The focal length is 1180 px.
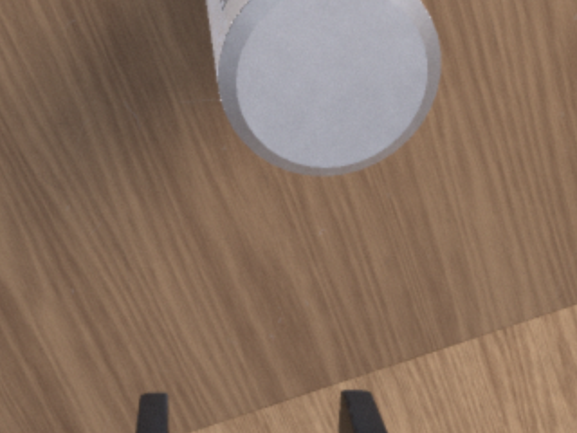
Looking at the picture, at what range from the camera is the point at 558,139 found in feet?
1.456

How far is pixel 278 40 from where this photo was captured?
0.909ft

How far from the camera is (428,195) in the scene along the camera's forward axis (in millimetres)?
448

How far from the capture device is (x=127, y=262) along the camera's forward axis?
448mm

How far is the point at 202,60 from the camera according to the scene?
0.417 metres

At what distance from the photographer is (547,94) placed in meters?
0.436

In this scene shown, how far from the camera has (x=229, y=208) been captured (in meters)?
0.442

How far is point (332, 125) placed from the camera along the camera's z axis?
28.8 centimetres
